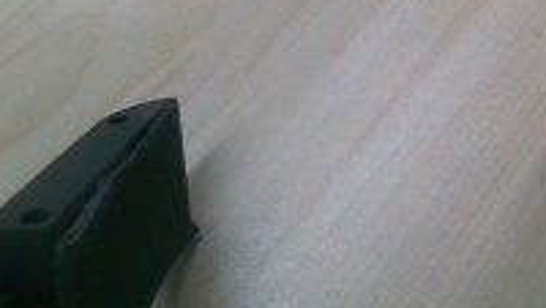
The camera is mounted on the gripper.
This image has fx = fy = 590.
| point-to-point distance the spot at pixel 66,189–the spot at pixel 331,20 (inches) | 2.8 |
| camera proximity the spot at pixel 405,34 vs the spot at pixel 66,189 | spot at pixel 66,189 |
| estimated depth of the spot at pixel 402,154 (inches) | 4.3 |
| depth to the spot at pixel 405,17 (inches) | 4.7 |
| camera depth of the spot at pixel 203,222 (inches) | 4.2 |
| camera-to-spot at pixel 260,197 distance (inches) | 4.3 |
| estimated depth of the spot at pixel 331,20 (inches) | 4.8 |
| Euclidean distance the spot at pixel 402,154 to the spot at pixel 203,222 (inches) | 1.5 |
